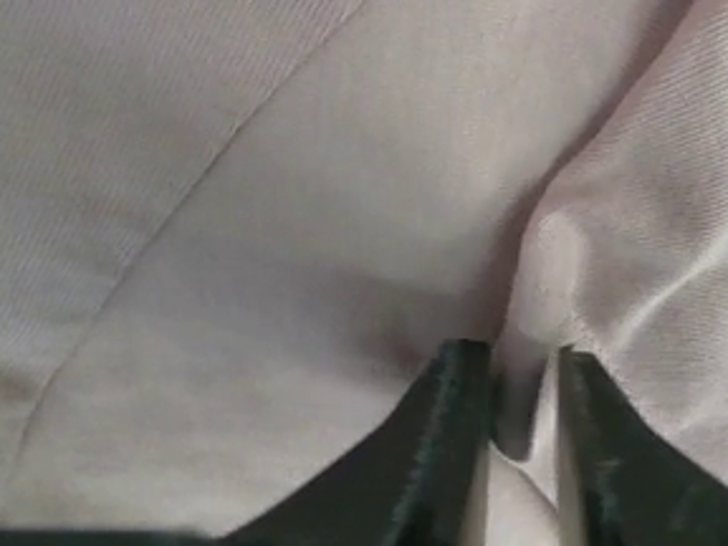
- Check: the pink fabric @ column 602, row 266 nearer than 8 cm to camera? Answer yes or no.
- no
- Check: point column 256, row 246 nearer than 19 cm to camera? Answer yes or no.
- yes
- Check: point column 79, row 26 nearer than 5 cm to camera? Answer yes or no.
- no
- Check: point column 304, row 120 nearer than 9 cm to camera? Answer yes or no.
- no
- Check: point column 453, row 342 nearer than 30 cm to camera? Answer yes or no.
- yes
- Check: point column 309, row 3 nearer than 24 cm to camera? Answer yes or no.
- yes
